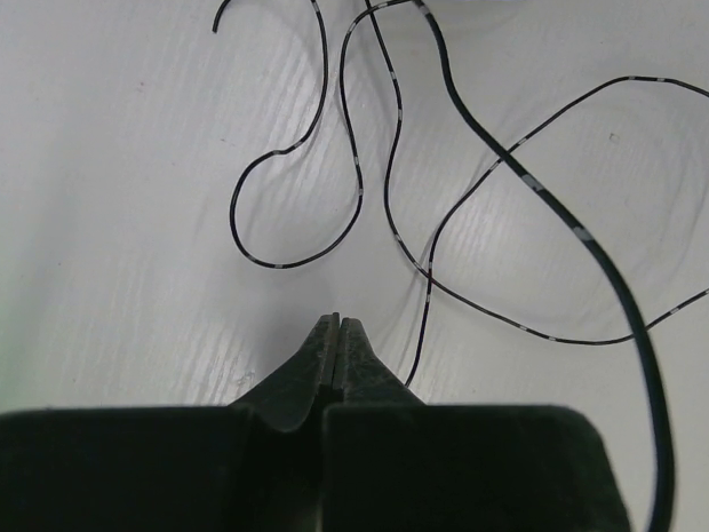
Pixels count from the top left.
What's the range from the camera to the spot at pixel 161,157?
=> ~16.0 cm
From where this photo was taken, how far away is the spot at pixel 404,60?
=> ~16.9 cm
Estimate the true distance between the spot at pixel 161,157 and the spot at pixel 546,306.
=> ~16.0 cm
